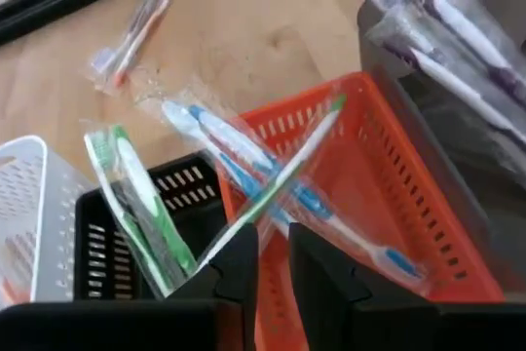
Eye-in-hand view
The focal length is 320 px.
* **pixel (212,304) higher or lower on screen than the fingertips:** Lower
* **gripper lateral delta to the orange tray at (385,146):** Right by 8.2 centimetres
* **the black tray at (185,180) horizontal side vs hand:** Left
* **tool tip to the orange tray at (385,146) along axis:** 10.1 centimetres
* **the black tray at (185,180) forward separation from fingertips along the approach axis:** 12.0 centimetres
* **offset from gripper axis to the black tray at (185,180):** Left by 5.1 centimetres and down by 2.5 centimetres
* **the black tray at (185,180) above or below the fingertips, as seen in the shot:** Above
